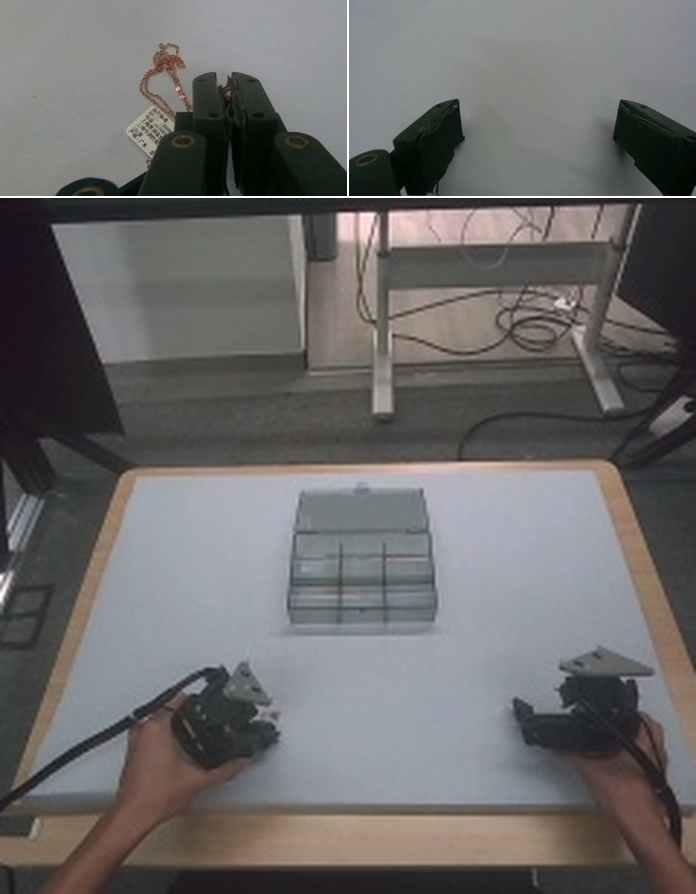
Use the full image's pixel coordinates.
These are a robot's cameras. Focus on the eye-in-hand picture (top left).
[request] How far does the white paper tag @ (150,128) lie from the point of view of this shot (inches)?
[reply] 4.4
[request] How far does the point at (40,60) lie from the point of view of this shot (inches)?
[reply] 4.8
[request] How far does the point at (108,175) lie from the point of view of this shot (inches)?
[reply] 4.3
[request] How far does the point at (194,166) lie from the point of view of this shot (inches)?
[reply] 2.6
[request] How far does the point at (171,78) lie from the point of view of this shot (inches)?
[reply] 4.6
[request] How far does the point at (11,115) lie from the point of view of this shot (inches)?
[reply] 4.6
